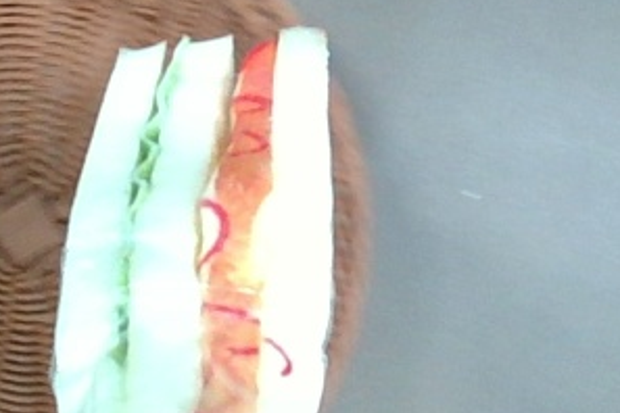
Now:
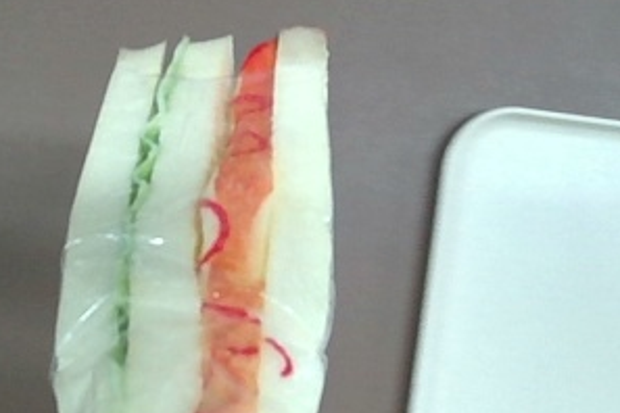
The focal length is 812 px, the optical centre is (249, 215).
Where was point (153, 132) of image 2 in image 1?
moved
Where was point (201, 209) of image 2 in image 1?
moved
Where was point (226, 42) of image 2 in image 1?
moved
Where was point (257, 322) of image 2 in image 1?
moved
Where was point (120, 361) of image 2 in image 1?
moved
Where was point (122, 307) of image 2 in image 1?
moved
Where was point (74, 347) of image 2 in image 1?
moved
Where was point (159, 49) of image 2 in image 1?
moved
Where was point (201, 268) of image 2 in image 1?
moved
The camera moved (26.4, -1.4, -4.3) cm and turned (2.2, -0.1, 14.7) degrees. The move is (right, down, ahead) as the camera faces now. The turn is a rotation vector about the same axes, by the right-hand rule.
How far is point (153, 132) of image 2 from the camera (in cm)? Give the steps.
Match in image 1: it moved, so can't triangulate
Depth ≈ 17.1 cm
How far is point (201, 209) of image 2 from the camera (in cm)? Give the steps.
Match in image 1: it moved, so can't triangulate
Depth ≈ 15.3 cm
